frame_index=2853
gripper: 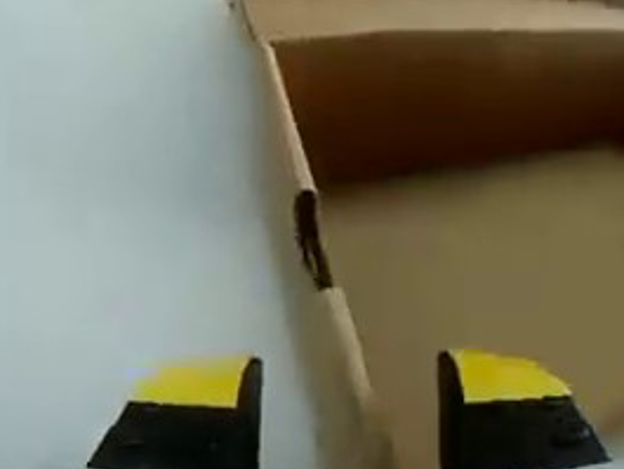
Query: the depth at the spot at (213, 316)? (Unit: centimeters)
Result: 20.2
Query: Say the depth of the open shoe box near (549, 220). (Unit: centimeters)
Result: 23.2
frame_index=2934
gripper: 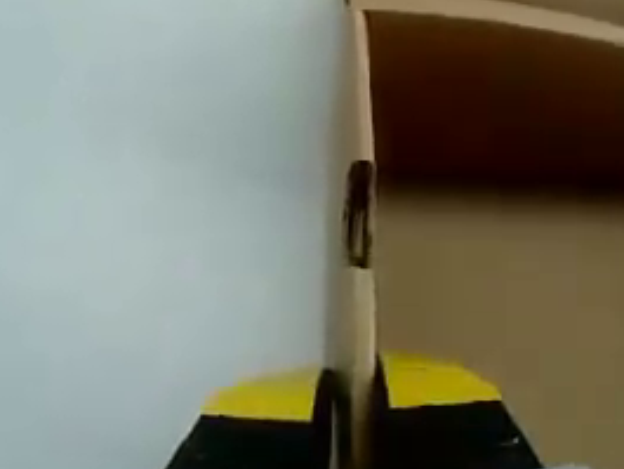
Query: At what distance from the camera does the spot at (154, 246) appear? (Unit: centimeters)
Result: 20.2
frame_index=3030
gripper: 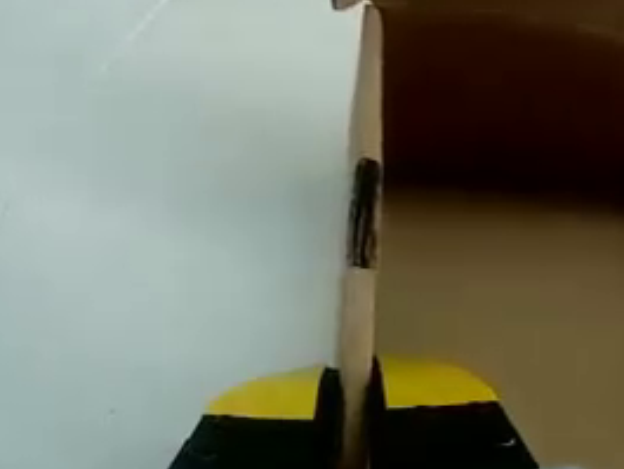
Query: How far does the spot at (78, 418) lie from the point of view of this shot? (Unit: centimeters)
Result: 16.7
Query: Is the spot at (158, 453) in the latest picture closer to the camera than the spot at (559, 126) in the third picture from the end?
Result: yes
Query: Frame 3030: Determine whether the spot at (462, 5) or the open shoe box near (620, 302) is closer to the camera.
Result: spot at (462, 5)
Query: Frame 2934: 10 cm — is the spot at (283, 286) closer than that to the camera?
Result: no
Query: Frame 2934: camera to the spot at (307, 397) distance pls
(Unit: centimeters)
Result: 9.8
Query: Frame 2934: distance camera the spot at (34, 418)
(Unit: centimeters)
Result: 16.2
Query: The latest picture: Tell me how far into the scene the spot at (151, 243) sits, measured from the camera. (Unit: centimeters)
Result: 20.3
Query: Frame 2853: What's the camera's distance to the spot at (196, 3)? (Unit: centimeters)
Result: 29.9
